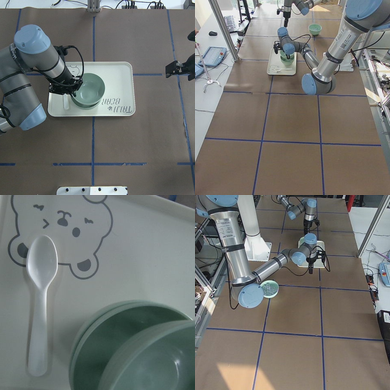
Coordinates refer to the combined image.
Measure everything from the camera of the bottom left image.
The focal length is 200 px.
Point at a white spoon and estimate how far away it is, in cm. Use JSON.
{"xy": [41, 294], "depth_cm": 22.1}
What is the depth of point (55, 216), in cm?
21.9
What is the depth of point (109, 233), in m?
0.23
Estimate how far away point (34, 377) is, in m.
0.24
